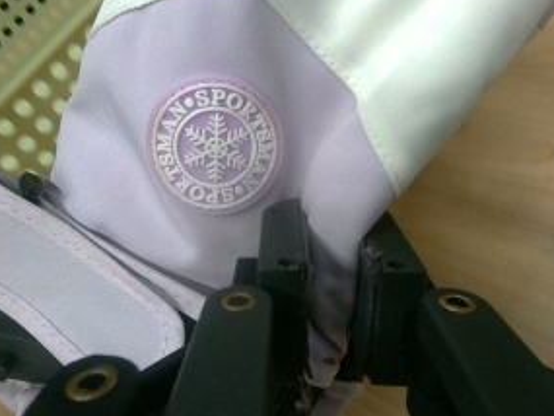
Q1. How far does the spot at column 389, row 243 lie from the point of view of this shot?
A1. around 8.6 cm

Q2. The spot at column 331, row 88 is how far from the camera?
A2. around 8.8 cm

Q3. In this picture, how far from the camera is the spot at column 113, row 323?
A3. around 9.5 cm

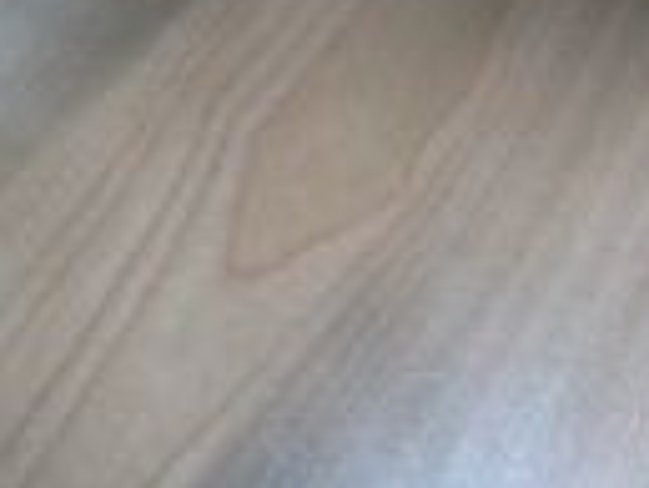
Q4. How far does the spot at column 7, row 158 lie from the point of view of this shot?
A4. around 14.5 cm

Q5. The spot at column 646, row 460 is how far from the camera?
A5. around 16.0 cm

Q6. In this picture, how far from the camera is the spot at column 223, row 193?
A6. around 15.5 cm

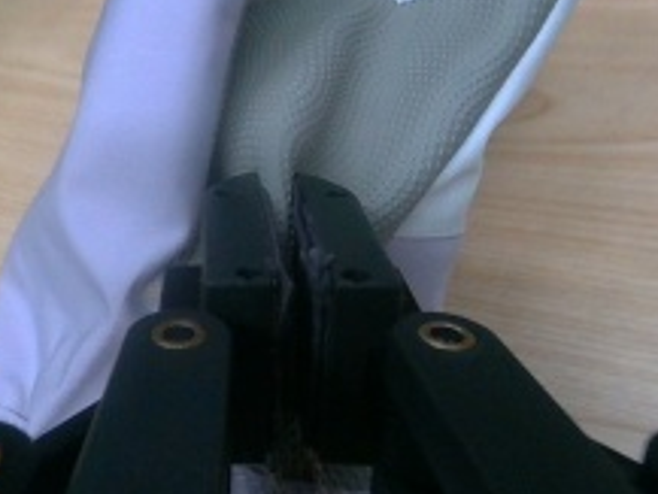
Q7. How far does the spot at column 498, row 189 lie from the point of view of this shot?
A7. around 19.8 cm

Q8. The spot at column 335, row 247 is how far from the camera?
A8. around 8.5 cm

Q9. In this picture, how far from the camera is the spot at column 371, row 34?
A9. around 13.3 cm

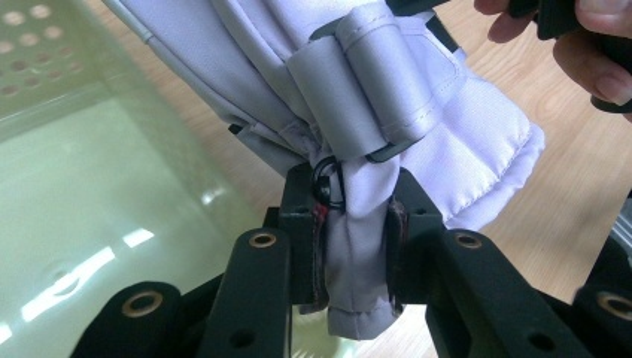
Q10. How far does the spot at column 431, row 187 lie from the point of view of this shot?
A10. around 11.0 cm

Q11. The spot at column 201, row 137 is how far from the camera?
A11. around 27.5 cm

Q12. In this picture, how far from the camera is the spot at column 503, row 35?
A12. around 16.1 cm

